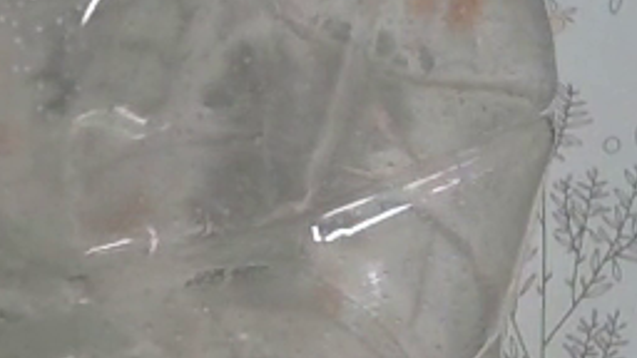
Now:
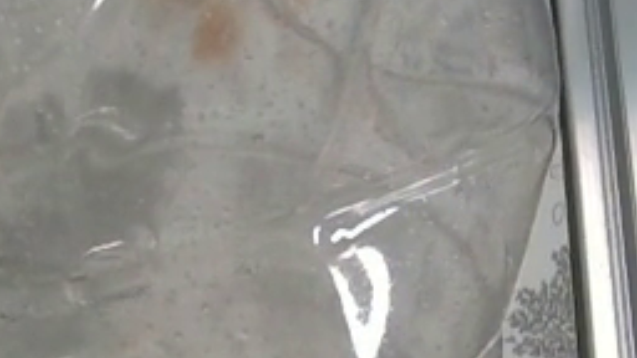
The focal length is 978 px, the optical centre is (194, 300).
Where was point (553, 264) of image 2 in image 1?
out of view
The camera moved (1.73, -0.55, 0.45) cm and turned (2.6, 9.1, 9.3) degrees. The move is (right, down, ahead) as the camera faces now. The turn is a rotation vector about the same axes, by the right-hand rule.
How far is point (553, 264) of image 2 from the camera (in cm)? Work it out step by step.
In image 1: out of view, so can't triangulate
Depth ≈ 34.5 cm
